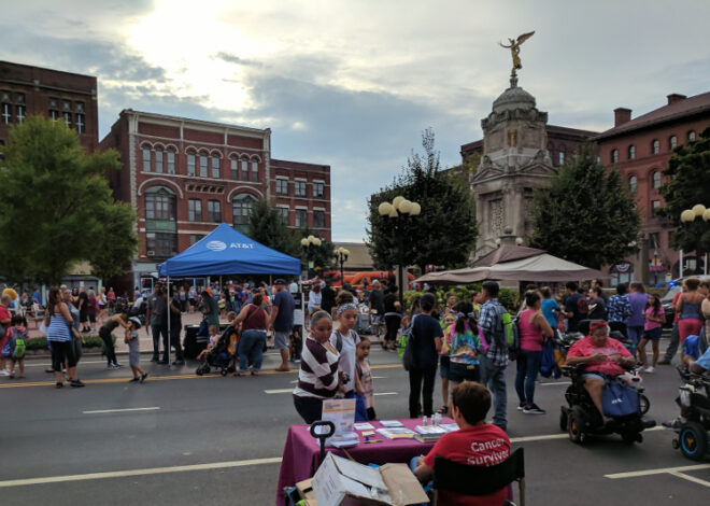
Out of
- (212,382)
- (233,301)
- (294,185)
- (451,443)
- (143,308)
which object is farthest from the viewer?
(294,185)

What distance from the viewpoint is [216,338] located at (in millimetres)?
13109

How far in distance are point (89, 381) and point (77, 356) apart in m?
0.63

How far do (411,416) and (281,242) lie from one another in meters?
37.5

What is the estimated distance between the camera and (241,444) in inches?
280

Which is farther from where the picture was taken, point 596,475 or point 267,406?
point 267,406

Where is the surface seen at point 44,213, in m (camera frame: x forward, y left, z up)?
(28.81, 15.47, 1.96)

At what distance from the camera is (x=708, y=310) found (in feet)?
31.7

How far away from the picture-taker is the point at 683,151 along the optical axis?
34.2 meters

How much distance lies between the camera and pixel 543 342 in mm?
8609

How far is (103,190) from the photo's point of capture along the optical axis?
101ft

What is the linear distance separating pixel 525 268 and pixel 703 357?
937 cm

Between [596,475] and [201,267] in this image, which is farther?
[201,267]

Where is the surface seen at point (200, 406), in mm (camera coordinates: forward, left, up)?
(9383, 2506, -2489)

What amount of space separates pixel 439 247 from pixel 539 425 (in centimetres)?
2173

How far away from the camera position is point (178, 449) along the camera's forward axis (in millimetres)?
6898

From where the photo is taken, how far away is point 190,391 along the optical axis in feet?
35.4

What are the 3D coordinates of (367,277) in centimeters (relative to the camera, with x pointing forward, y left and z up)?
(4822, -103, -202)

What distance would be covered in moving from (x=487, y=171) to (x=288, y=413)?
26649 mm

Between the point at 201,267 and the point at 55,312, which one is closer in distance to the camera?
the point at 55,312

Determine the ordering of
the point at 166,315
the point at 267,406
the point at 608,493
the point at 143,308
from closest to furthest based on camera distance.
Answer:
the point at 608,493 < the point at 267,406 < the point at 166,315 < the point at 143,308

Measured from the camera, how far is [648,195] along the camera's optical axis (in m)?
57.6

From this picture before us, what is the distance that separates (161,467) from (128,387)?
555 cm
